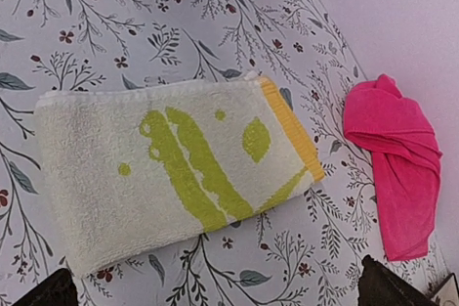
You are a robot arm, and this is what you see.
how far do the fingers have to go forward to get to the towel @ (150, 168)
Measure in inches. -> 5.5
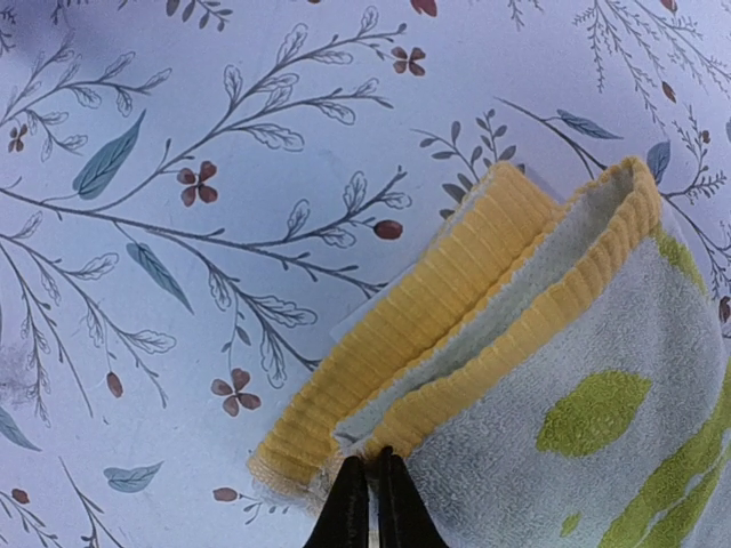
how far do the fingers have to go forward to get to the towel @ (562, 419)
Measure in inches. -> 0.2
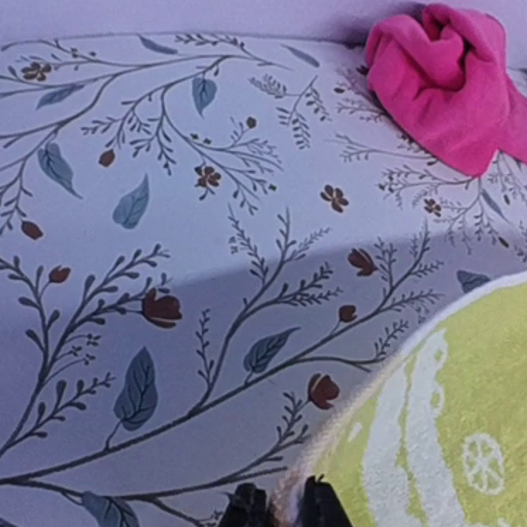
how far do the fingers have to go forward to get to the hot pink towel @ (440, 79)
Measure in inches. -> 10.1
